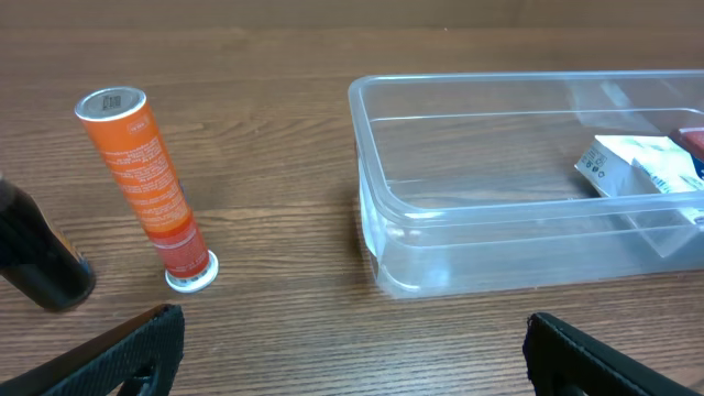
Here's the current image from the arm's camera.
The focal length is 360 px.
Toward which side of the photo does the dark brown bottle have to be moved to sit in line with the gripper?

right

Would the fingertips end up beyond the container at (x=487, y=219) if the gripper moved forward exactly 8 inches? (Y/N)

Y.

Is the container at (x=487, y=219) over to the left of my hand? (Y/N)

N.

